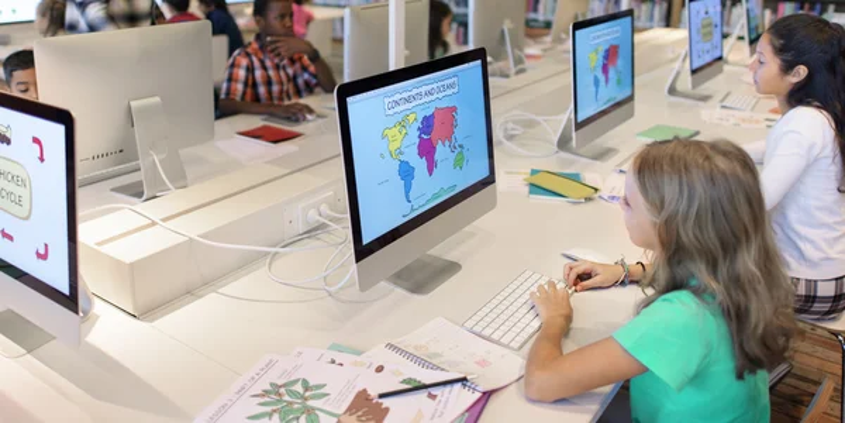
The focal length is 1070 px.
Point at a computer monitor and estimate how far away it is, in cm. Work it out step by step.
Location: (414, 165)
Edges: (395, 284), (437, 61)
Span in pixels = sqrt((437 - 395)^2 + (284 - 61)^2) = 227 px
True span: about 41.4 cm
Depth = focal length * true span / span in pixels = 1070 * 41.4 / 227 = 195.1 cm
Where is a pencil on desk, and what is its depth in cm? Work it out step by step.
Location: (421, 387)
Edges: (376, 396), (468, 378)
Span in pixels = sqrt((468 - 376)^2 + (396 - 378)^2) = 94 px
True span: about 14.7 cm
Depth = focal length * true span / span in pixels = 1070 * 14.7 / 94 = 167.3 cm
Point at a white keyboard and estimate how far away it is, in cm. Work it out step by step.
Location: (510, 313)
Edges: (483, 337), (547, 277)
Span in pixels = sqrt((547 - 483)^2 + (337 - 277)^2) = 88 px
True span: about 15.8 cm
Depth = focal length * true span / span in pixels = 1070 * 15.8 / 88 = 192.1 cm
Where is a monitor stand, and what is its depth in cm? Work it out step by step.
Location: (154, 152)
Edges: (149, 97), (155, 196)
Span in pixels = sqrt((155 - 149)^2 + (196 - 97)^2) = 99 px
True span: about 22.0 cm
Depth = focal length * true span / span in pixels = 1070 * 22.0 / 99 = 237.8 cm
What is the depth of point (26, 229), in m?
1.683
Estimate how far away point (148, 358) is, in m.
1.803
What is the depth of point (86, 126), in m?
2.265
